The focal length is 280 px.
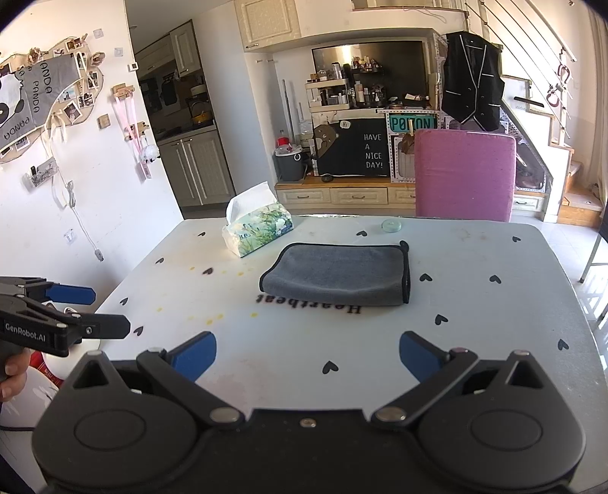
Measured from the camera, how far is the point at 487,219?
1.768m

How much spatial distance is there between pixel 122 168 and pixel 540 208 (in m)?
2.969

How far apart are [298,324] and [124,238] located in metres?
1.074

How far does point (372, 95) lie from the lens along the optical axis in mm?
1834

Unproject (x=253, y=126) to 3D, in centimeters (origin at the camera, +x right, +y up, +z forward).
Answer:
(-47.1, 114.3, 213.6)

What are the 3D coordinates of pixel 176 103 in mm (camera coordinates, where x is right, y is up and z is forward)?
(-1538, 1837, 2601)

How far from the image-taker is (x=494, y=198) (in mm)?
1680

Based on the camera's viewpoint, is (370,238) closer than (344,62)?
Yes

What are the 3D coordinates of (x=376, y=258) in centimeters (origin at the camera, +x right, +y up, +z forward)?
(14.7, 1.1, 61.5)

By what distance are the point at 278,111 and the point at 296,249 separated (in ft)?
7.127

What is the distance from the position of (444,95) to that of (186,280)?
1928mm

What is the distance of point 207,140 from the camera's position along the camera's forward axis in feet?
7.681

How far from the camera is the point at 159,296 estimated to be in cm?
63.9

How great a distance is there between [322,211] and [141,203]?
5.145ft

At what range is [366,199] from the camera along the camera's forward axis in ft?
7.469

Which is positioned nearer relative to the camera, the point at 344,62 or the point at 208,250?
the point at 208,250

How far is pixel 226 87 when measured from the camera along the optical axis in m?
1.946

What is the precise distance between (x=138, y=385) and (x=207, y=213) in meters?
2.987

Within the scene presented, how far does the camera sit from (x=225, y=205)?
2812mm

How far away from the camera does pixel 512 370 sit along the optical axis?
0.063 m

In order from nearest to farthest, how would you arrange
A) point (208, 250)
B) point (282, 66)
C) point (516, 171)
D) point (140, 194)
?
1. point (208, 250)
2. point (140, 194)
3. point (516, 171)
4. point (282, 66)

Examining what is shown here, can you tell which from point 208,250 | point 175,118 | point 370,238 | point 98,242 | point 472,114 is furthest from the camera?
point 175,118

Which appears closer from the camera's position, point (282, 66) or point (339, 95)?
point (339, 95)
